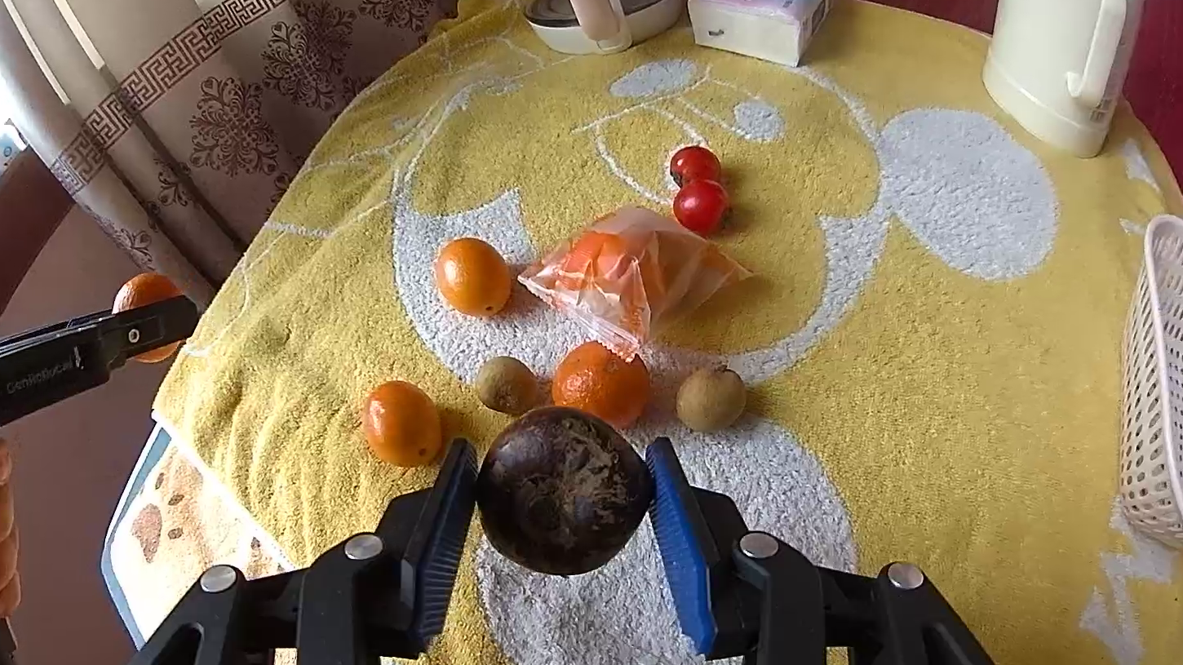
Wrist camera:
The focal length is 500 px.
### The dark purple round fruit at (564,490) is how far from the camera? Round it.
It's roughly 10 cm from the lens.

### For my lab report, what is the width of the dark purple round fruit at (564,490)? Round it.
It measures about 4 cm.

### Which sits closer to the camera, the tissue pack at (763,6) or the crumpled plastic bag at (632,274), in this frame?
That's the crumpled plastic bag.

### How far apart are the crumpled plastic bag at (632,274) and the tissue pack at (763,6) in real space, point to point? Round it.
Straight line: 26 cm.

